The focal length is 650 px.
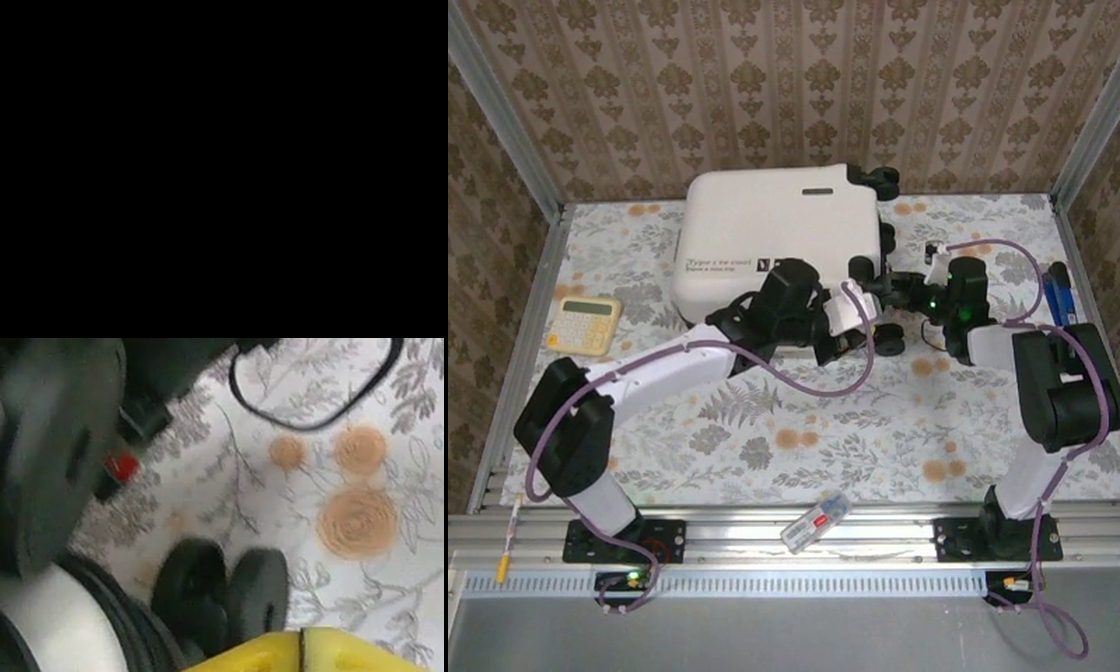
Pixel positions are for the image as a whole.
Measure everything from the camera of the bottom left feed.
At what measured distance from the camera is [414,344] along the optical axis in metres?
0.355

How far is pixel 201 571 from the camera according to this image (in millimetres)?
261

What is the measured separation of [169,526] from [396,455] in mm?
122

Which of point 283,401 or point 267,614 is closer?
point 267,614

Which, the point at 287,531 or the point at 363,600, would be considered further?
the point at 287,531

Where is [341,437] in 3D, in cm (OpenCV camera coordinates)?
(6.3, -3.6, 34.0)

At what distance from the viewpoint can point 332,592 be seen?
0.302 metres

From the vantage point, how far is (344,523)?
1.037 feet

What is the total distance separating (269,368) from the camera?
37.4 cm

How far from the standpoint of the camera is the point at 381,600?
294mm

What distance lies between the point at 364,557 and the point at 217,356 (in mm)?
143

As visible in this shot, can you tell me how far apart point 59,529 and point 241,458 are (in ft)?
0.678

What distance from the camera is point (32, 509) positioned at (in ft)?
0.436

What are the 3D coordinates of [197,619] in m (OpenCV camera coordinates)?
(-0.008, 0.041, 0.245)

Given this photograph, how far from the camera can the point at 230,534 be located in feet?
1.087

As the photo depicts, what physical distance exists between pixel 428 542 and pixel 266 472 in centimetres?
9.1

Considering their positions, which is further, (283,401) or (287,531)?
(283,401)

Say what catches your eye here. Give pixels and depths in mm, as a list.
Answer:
- wheel [258,591]: 259 mm
